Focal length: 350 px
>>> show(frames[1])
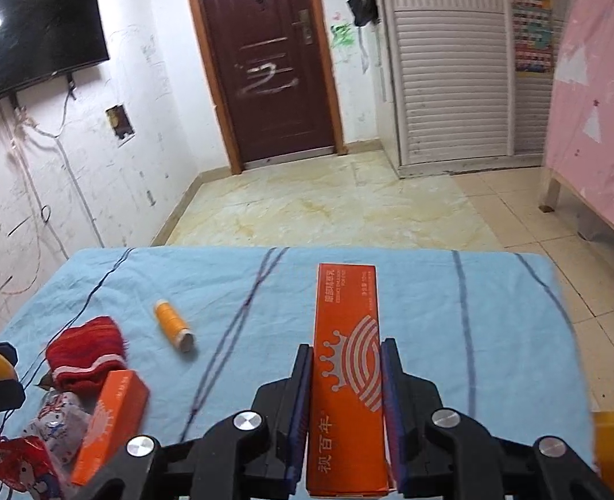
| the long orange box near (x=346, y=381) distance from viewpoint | 0.1m |
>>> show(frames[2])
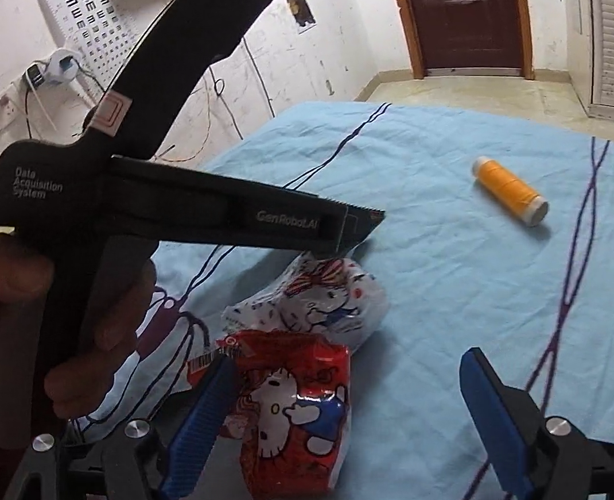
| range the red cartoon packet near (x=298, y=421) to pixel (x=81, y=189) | 0.1m |
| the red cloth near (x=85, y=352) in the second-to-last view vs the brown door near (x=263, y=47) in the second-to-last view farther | The brown door |
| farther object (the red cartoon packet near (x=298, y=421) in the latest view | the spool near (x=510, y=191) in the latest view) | The spool |
